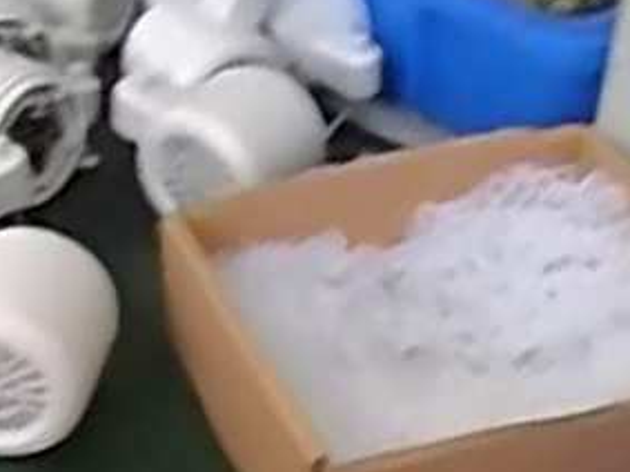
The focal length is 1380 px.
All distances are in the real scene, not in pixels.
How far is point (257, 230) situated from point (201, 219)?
2.2 cm

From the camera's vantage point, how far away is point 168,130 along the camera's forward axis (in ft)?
1.701

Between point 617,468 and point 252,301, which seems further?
point 252,301

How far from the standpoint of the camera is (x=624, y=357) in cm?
45.0

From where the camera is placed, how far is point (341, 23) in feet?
1.951

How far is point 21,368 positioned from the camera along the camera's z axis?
1.355 feet

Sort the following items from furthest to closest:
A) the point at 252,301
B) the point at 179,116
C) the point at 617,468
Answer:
the point at 179,116, the point at 252,301, the point at 617,468

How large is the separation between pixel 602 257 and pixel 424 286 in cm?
6.1

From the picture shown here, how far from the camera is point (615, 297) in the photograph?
46.9cm

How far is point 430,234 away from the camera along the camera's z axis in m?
0.494

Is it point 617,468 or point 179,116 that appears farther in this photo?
point 179,116

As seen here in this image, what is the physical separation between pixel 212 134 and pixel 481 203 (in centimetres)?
10.7

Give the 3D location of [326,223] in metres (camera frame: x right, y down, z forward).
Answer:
(0.004, -0.004, 0.489)

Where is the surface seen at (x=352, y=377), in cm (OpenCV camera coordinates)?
(1.3, 4.7, 46.2)

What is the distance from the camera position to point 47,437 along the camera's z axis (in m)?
0.428

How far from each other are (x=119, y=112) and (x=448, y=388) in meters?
0.175

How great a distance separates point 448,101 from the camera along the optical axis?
1.961ft

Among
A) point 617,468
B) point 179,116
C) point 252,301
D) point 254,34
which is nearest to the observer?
point 617,468

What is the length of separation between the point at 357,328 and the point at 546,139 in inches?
3.98

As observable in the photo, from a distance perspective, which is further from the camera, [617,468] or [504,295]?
[504,295]

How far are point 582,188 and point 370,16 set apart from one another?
15.5cm

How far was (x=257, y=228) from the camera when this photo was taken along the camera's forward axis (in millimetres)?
480

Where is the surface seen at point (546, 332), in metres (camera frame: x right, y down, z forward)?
(0.078, 0.033, 0.469)
